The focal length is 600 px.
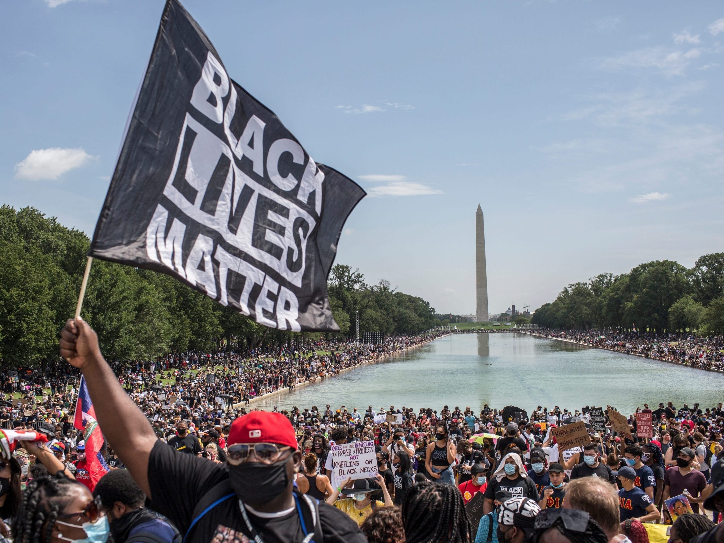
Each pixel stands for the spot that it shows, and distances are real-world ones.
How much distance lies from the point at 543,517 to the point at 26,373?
43.7 metres

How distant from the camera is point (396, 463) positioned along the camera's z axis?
9.44m

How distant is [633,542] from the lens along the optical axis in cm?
492

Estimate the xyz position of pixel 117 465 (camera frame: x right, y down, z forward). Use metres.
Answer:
(-4.52, 3.59, 11.08)

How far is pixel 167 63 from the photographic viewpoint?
4.13 metres

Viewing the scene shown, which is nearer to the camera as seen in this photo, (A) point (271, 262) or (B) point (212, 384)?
(A) point (271, 262)

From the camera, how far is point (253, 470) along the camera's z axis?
8.16 ft

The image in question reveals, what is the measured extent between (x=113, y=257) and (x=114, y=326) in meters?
43.9

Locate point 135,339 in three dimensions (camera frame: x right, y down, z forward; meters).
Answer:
(-17.41, 5.21, 46.16)

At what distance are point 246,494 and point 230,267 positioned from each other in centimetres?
210

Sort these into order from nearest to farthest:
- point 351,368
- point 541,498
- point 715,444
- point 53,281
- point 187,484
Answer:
point 187,484 < point 541,498 < point 715,444 < point 53,281 < point 351,368

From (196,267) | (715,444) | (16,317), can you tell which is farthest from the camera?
(16,317)

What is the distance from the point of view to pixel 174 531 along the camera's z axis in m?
3.27

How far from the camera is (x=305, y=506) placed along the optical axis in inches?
100

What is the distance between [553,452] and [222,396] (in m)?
25.9

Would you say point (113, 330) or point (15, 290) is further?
point (113, 330)

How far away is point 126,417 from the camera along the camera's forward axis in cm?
264

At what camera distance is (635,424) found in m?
19.6

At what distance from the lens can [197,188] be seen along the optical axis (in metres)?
4.23

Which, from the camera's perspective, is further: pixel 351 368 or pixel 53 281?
pixel 351 368

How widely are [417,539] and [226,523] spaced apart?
1141mm

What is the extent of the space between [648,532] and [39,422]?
20163mm

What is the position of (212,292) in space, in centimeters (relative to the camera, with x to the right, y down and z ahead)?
(-101, 14, 407)
